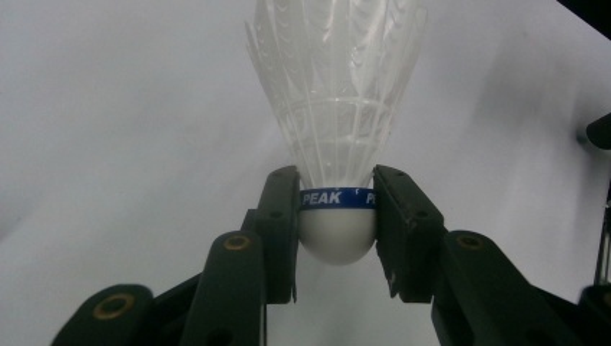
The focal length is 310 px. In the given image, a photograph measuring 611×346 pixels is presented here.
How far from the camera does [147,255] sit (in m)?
0.138

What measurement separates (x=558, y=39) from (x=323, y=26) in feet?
1.130

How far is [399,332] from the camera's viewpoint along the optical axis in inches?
6.08

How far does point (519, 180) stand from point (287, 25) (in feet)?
0.709

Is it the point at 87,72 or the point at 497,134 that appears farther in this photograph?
the point at 497,134

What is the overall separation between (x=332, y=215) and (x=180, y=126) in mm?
118

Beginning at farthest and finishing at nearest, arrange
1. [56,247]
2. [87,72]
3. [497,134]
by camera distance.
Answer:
[497,134]
[87,72]
[56,247]

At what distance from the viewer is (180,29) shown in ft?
0.619

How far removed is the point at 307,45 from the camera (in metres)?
0.070

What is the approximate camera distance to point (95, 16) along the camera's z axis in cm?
17.6

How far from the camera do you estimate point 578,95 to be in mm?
273

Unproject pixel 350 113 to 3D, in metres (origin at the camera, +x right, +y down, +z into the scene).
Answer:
(0.011, -0.014, 0.074)

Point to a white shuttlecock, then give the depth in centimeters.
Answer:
[335,130], 7.4 centimeters

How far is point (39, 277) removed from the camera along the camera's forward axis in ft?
0.409

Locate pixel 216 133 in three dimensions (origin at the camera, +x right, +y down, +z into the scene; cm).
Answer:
(-4.7, -2.1, 16.9)

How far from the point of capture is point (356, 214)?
80 mm

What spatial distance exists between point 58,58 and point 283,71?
155mm
